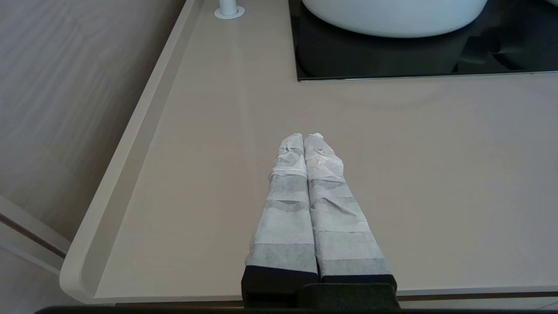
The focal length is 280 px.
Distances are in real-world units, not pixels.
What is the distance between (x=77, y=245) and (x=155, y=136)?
149 mm

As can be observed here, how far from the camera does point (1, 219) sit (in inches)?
8.97

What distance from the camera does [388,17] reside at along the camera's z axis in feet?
1.334

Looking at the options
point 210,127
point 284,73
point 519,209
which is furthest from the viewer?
point 284,73

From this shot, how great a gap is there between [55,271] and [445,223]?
37.2cm

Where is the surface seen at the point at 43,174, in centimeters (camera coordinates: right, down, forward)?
(-22.4, 1.2, 26.5)

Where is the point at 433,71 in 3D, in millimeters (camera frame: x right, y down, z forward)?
(218, -128, 397)

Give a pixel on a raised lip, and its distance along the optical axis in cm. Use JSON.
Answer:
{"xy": [126, 165], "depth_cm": 28.9}

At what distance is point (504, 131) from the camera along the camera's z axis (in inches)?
12.82

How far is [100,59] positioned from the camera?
1.099 ft

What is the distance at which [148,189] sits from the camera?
0.296 meters

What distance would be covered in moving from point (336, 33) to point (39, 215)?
0.469 metres

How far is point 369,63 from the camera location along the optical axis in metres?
0.420

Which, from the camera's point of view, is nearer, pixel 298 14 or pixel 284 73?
pixel 284 73

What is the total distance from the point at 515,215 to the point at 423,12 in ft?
0.959

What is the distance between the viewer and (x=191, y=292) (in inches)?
9.11

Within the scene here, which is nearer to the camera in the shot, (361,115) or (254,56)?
(361,115)

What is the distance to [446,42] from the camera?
0.444 meters
